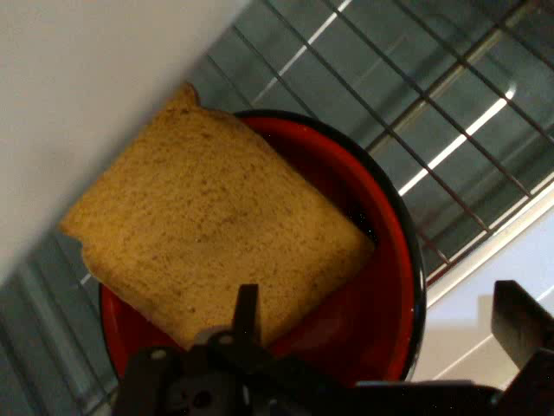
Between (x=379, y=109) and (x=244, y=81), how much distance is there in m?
0.091

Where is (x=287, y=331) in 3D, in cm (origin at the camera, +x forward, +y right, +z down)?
(25.3, 0.5, 6.0)

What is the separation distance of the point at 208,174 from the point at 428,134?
5.05 inches

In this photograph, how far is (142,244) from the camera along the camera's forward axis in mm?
236

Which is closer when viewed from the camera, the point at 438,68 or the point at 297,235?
the point at 297,235

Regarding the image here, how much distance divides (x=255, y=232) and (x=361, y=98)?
0.374 feet

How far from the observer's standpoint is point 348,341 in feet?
0.795

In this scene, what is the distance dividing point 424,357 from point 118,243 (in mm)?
158

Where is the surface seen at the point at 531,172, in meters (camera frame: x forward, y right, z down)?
(0.261, 0.125, -0.017)

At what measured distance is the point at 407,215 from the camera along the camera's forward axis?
201mm

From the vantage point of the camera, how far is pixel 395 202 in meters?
0.202

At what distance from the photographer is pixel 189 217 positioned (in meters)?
0.232

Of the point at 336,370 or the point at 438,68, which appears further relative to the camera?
the point at 438,68

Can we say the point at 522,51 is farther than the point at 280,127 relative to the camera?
Yes

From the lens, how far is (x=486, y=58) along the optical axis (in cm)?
27.8

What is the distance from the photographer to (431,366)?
0.261m

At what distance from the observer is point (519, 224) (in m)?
0.246

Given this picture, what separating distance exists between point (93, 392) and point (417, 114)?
26.6cm

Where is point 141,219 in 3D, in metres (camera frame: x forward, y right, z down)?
(0.232, -0.060, 0.005)

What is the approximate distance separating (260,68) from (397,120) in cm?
10.0

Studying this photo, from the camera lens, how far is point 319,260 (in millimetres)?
240
